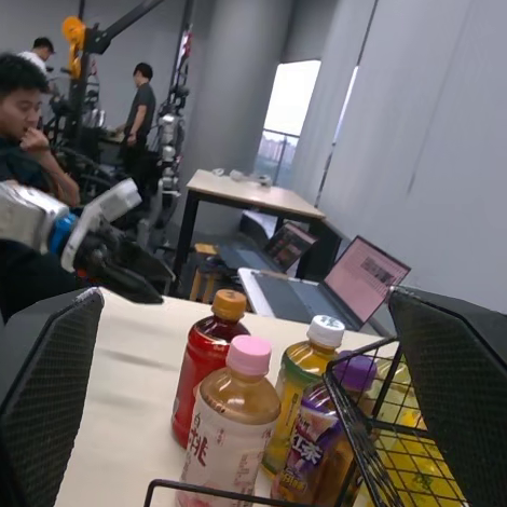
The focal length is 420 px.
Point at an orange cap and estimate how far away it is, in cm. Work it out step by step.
Location: (229, 306)
Opposite edges: (213, 300), (245, 309)
Apparent span = sqrt((245 - 213)**2 + (309 - 300)**2) = 33 px
Actual span ~ 3.0 cm
Distance = focal length * actual span / apparent span = 420 * 3.0 / 33 = 38.2 cm
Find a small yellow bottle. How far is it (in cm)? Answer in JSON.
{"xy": [305, 360], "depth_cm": 37.0}
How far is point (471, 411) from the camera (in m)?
0.073
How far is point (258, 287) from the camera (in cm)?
127.4
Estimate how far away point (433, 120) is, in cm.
135.0
